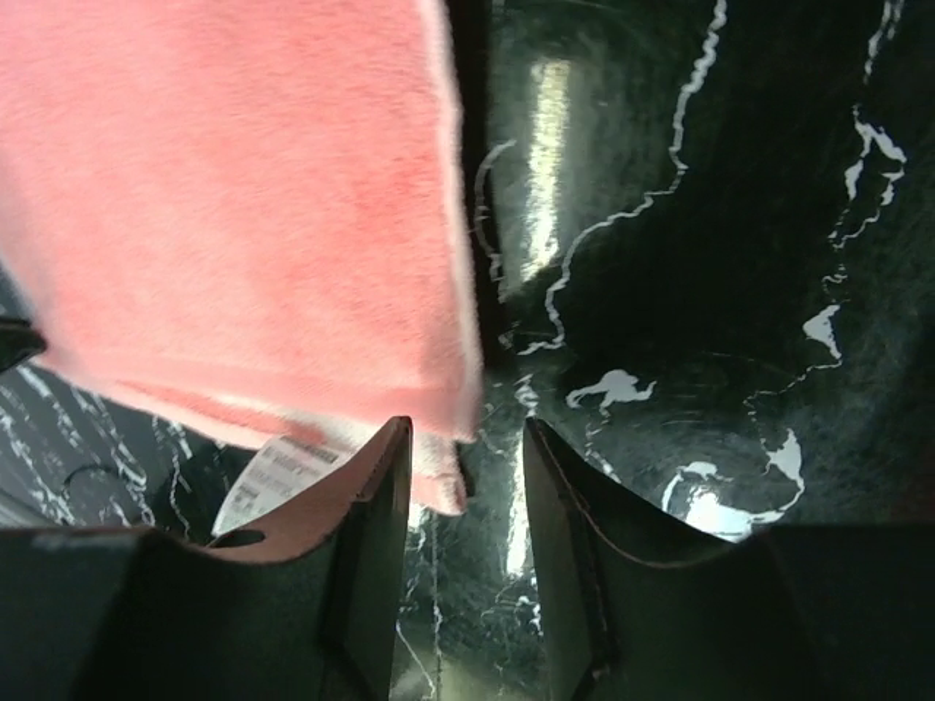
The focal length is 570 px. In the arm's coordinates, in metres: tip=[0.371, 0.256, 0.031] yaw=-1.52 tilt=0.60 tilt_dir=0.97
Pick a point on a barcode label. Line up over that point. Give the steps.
Barcode label: at (287, 466)
Where the gripper would land: (498, 395)
Error right in the image ≈ -0.071 m
Error up in the image ≈ -0.040 m
Image right, in the arm's axes = (cos(yaw), sin(yaw)) = (cos(-1.52), sin(-1.52)) = (0.051, -0.999)
Image up, in the arm's axes = (-sin(yaw), cos(yaw)) = (0.999, 0.051)
Move = error right · image right + error up · image up = -0.071 · (0.051, -0.999) + (-0.040) · (0.999, 0.051) = (-0.044, 0.069) m
New position = tip + move = (0.371, 0.256) + (-0.044, 0.069) = (0.327, 0.325) m
Distance to move = √((-0.044)² + 0.069²) = 0.082 m
Already lined up (within 0.02 m)? 0.082 ≥ 0.02, so no
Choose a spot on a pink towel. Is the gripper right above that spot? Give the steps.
Pink towel: at (235, 254)
Where the gripper would land: (498, 395)
Error right in the image ≈ -0.081 m
Error up in the image ≈ 0.033 m
Image right, in the arm's axes = (cos(yaw), sin(yaw)) = (cos(-1.52), sin(-1.52)) = (0.051, -0.999)
Image up, in the arm's axes = (-sin(yaw), cos(yaw)) = (0.999, 0.051)
Move = error right · image right + error up · image up = -0.081 · (0.051, -0.999) + 0.033 · (0.999, 0.051) = (0.029, 0.083) m
New position = tip + move = (0.371, 0.256) + (0.029, 0.083) = (0.400, 0.339) m
Distance to move = √(0.029² + 0.083²) = 0.088 m
Lined up (within 0.02 m)? 0.088 ≥ 0.02, so no
